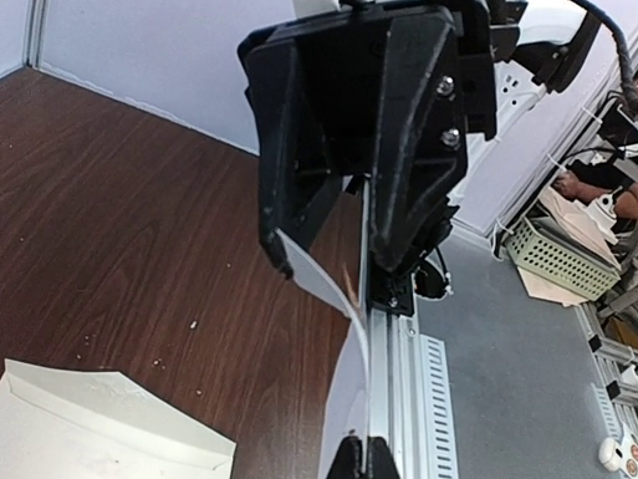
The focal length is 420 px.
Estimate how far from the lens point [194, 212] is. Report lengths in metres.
Somewhere near 0.540m.

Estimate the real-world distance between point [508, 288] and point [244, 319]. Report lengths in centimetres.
About 49.7cm.

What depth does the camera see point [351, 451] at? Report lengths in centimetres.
Its depth is about 8.4cm.

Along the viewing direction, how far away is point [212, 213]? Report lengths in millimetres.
Roughly 553mm from the viewpoint.

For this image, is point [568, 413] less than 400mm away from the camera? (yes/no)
No

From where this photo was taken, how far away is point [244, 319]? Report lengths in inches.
That's 17.7in.

